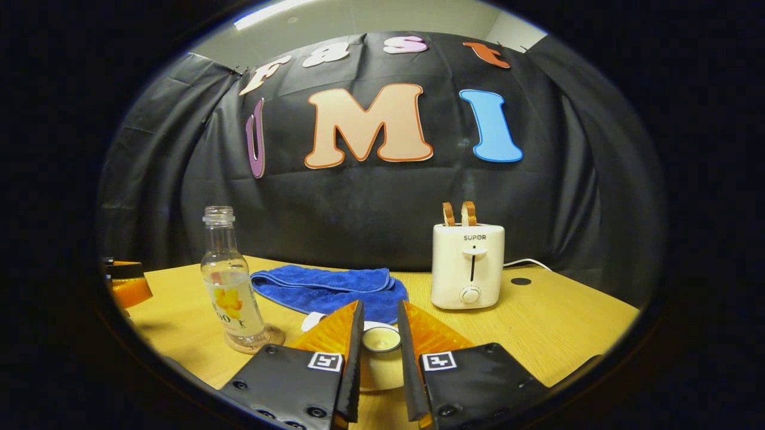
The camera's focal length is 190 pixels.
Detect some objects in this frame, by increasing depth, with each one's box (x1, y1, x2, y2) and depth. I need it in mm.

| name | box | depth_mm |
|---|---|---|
| white toaster | [431, 223, 504, 309] | 288 |
| blue towel | [251, 265, 408, 324] | 363 |
| bread slice | [461, 201, 478, 226] | 379 |
| bread slice | [442, 202, 455, 226] | 384 |

